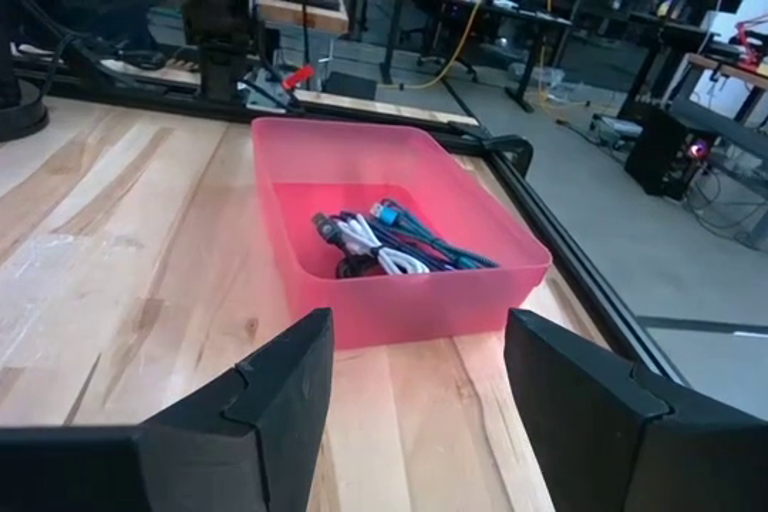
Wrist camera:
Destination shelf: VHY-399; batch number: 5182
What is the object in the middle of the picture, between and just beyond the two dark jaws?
It is a pink plastic bin with some cables inside.

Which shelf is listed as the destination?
VHY-399

Along the approach direction, how far must the gripper still advance to reach the pink bin at x=359, y=327 in millimetres? Roughly is fine.
169

In this picture, the pink bin at x=359, y=327 is left of the gripper or right?
left

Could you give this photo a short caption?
A robot gripper faces a pink bin of bundled cables on a wooden workbench.

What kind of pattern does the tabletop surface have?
Light wood grain with darker brown streaks

